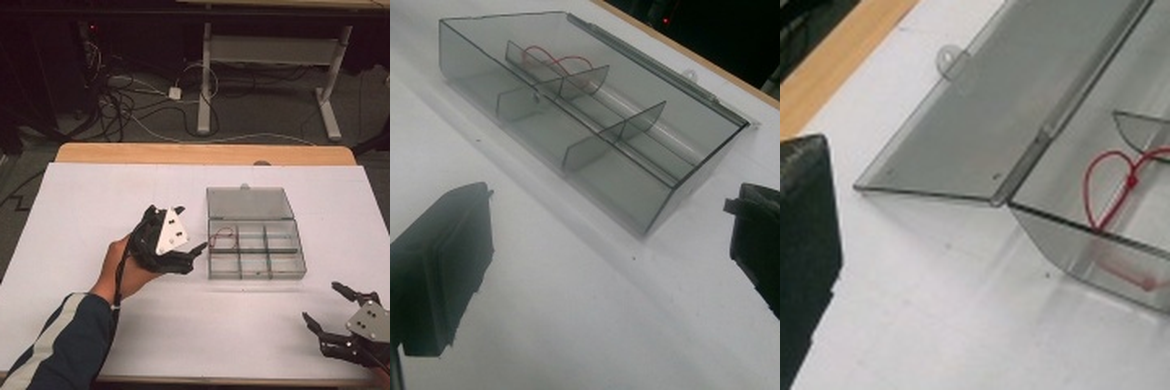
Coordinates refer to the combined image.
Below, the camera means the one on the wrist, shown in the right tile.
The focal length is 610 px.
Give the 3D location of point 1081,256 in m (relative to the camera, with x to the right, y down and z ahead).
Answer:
(0.036, 0.021, 0.199)

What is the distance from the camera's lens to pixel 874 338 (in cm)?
24.9

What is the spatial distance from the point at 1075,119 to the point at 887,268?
108 millimetres

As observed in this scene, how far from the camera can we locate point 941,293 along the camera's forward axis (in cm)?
24.9

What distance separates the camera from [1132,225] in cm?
22.4

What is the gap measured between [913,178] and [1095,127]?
0.343 feet

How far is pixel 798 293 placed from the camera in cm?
9.3

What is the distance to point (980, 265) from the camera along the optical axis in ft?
0.815

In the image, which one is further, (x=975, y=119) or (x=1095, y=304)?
(x=975, y=119)

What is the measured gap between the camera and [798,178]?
3.81 inches

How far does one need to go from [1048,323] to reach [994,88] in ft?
0.457

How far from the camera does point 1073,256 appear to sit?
0.204 meters

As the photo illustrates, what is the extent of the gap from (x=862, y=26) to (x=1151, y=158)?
28.1 centimetres

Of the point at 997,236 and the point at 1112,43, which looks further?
the point at 997,236

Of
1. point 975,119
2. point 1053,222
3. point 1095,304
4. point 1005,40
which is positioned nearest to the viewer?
point 1053,222

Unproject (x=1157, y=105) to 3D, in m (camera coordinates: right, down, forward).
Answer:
(0.078, -0.038, 0.255)

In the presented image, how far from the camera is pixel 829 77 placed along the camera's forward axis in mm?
424

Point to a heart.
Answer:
(1149, 206)
